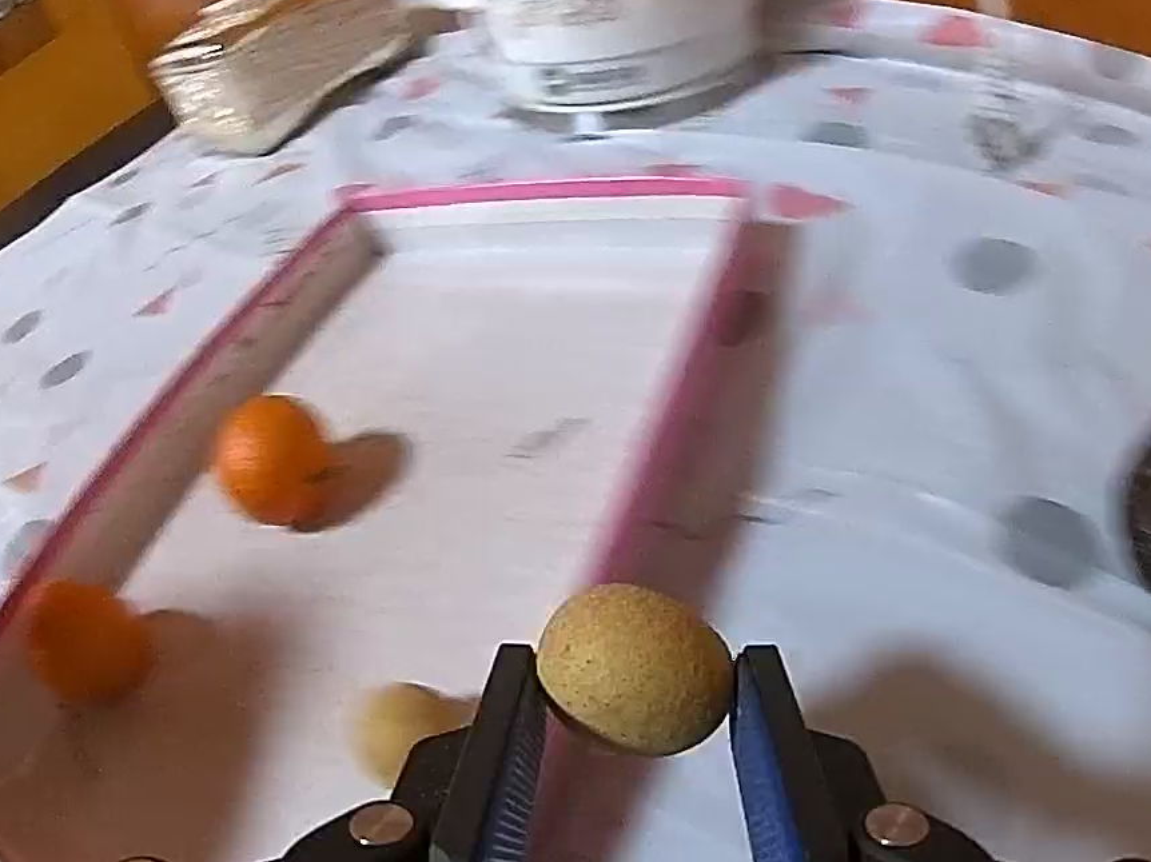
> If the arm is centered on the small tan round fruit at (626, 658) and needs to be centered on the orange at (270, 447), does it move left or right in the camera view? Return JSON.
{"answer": "left"}
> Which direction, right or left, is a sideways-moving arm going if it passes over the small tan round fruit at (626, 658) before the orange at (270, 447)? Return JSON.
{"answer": "left"}
